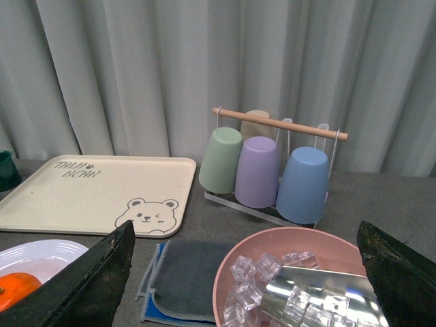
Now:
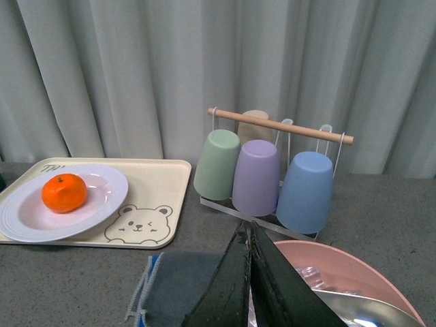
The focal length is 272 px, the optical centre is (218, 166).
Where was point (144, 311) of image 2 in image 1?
[153, 290]
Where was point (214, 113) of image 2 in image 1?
[218, 112]
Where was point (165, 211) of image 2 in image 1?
[171, 204]
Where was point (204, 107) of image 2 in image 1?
[209, 107]
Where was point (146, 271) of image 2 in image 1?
[154, 257]
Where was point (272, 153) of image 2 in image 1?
[272, 148]
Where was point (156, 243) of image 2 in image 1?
[163, 233]
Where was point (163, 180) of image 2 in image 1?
[170, 177]
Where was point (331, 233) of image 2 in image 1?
[328, 225]
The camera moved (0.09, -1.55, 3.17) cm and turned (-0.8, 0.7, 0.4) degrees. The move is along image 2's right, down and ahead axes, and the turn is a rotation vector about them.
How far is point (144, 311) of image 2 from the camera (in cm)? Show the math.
Match in image 1: (153, 290)
Lens distortion: small
Without the rotation = (153, 290) rotated by (0.8, -0.7, -0.4) degrees = (151, 286)
Parallax in y = 286 − 311 = -25 px
Pixels from centre = 286 − 166 = 120 px
Depth = (focal length × move down − pixels from centre × move ahead) / parallax = (272 × (-1.55) − 120 × 3.17) / (-25) = (-421.6 − 380.4) / (-25) = -802 / (-25) = 32.1 cm
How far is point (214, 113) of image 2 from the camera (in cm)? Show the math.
Match in image 1: (218, 112)
Lens distortion: small
Without the rotation = (218, 112) rotated by (0.8, -0.7, -0.4) degrees = (214, 108)
Parallax in y = 108 − 113 = -5 px, too small to triangulate
Estimated depth ≈ 51.3 cm
